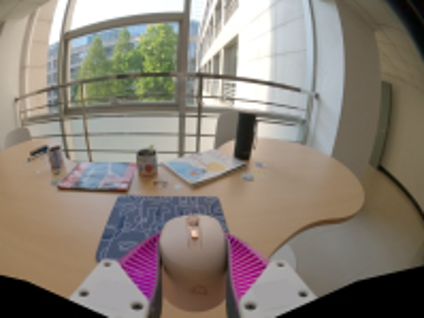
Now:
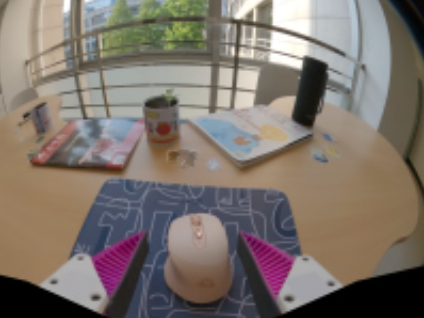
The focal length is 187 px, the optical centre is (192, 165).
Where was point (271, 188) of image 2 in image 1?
[210, 195]
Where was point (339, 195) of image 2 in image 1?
[258, 197]
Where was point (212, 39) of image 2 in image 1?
[179, 92]
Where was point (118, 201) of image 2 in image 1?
[127, 205]
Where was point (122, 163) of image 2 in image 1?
[126, 187]
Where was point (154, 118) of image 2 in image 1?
[143, 162]
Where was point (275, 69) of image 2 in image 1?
[231, 116]
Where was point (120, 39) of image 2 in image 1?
[101, 90]
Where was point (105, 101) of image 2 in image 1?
[88, 146]
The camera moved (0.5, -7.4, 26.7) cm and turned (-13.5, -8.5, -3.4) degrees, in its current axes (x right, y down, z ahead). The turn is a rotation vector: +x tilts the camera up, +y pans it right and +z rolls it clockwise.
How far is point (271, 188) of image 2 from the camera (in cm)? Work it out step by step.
In image 1: (210, 195)
Lens distortion: too large to triangulate
Depth by eye ~ 29.0 cm
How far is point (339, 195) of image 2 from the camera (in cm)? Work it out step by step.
In image 1: (258, 197)
Lens distortion: too large to triangulate
Depth by eye ~ 27.3 cm
